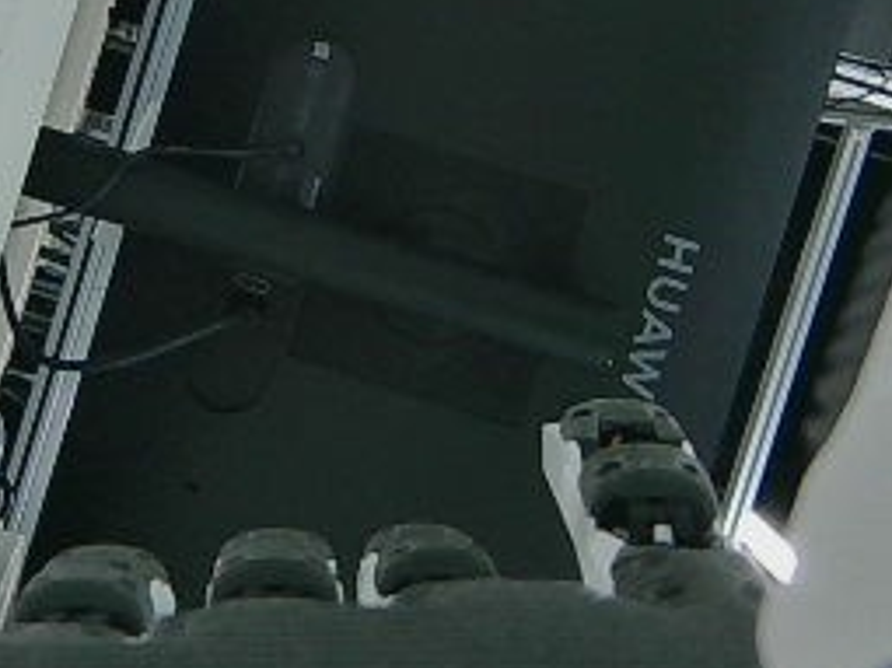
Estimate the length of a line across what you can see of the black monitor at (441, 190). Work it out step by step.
Actual size ≈ 31.1 cm
Edges: (165, 112), (764, 283)
Apparent size = √((764 − 165)² + (283 − 112)²) = 623 px
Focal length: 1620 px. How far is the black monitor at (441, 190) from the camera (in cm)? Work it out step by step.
Depth = focal length × actual size / apparent size = 1620 × 31.1 / 623 = 80.9 cm
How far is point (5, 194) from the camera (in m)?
0.535
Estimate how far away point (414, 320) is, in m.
0.814
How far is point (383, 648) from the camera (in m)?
0.101
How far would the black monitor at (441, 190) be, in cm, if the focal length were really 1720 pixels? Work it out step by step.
Depth = focal length × actual size / apparent size = 1720 × 31.1 / 623 = 85.9 cm
